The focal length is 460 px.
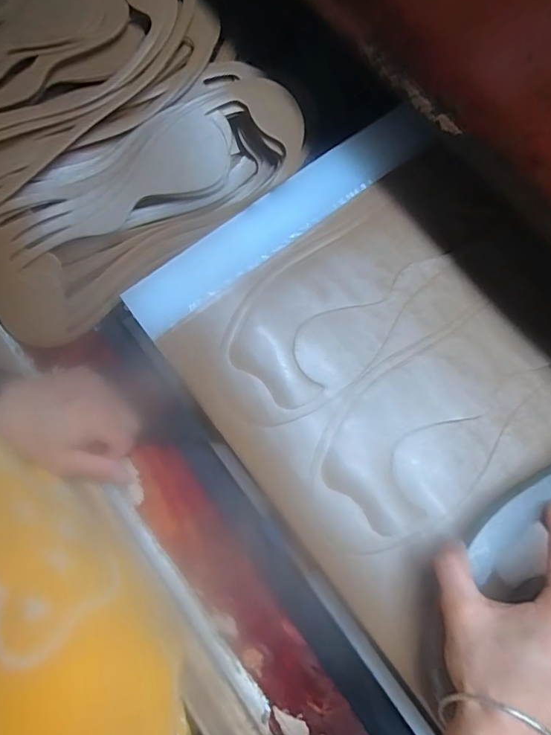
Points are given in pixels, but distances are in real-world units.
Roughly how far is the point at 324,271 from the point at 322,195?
6.8 centimetres

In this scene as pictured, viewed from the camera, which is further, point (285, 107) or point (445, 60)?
point (285, 107)

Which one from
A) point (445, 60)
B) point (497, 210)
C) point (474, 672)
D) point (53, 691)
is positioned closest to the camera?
point (53, 691)

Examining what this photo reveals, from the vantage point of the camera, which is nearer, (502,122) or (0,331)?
(502,122)

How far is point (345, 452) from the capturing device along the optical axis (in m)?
0.335

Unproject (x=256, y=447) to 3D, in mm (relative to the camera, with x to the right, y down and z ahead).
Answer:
(-16, 58, 339)

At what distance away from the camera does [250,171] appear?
41.2 cm

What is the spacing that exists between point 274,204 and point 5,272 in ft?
0.738

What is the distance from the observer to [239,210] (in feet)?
1.235

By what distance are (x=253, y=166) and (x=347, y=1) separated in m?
0.139

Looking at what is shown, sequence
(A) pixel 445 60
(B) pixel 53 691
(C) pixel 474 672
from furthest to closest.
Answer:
(A) pixel 445 60
(C) pixel 474 672
(B) pixel 53 691

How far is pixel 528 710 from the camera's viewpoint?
0.256 meters

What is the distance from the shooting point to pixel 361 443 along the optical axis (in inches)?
13.27

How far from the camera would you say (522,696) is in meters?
0.257

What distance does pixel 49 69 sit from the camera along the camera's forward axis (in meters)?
0.369

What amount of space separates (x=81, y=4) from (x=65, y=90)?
0.075 metres

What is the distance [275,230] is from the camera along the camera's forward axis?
0.366 m

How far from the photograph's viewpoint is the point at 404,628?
0.319 meters

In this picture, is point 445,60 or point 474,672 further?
point 445,60

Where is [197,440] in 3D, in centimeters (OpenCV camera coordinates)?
(-6.4, 5.7, 36.5)

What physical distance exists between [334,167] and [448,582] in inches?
12.52

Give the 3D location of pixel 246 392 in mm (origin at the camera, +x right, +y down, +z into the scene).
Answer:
(-23, 17, 339)

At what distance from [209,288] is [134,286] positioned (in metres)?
0.060
